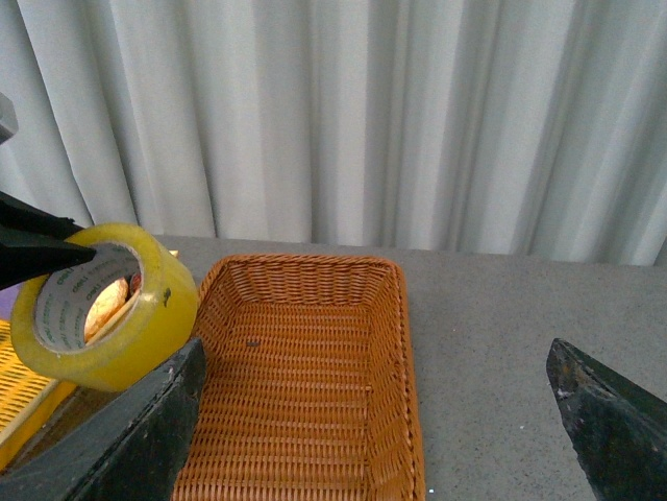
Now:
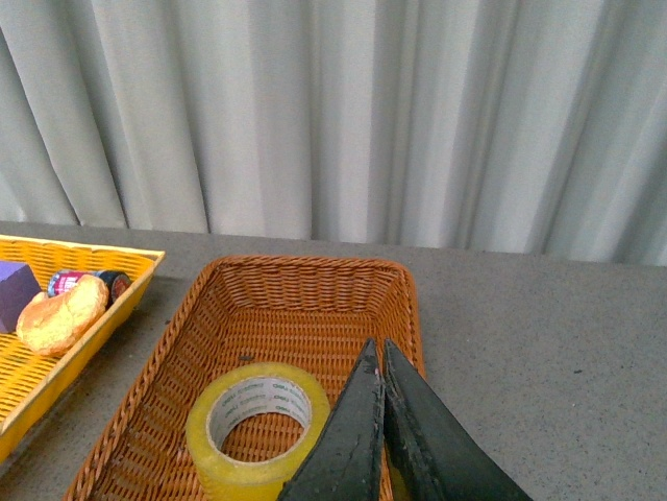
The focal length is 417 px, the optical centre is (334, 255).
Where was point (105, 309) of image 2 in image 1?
[125, 301]
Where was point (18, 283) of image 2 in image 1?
hidden
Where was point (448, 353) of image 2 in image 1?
[436, 340]
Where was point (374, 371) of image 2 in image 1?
on the gripper
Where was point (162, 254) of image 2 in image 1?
[175, 253]
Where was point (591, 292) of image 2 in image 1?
[569, 288]
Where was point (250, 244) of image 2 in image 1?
[255, 247]
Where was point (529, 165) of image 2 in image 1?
[511, 172]
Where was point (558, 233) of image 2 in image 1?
[540, 235]
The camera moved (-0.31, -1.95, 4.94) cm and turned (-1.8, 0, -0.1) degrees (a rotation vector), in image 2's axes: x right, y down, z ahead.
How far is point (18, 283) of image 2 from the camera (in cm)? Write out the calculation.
Same point in image 1: hidden, so can't triangulate
Depth by eye: about 47.8 cm
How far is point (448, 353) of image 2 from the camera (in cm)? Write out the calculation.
Same point in image 1: (436, 340)
Lens distortion: small
Corrected for the turn = (436, 340) rotated by (1.8, 0, 0.1) degrees = (435, 327)
Parallax in y = 327 - 353 = -26 px
Pixels from centre = 327 - 255 = 72 px
Depth = (focal length * move down - pixels from centre * move ahead) / parallax = (417 * (-1.95) - 72 * 4.94) / (-26) = (-813.15 - 355.68) / (-26) = -1168.83 / (-26) = 45.0 cm
